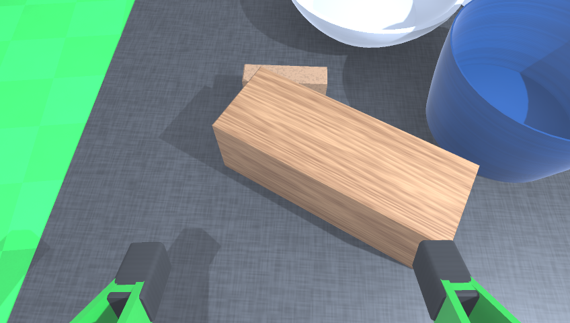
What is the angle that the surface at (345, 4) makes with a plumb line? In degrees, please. 90°
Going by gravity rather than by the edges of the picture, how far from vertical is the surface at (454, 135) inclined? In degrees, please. 10°
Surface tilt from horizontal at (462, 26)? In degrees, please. 83°
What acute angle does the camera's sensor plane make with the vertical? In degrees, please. 62°
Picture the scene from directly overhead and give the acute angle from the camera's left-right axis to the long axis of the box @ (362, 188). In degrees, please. 30°
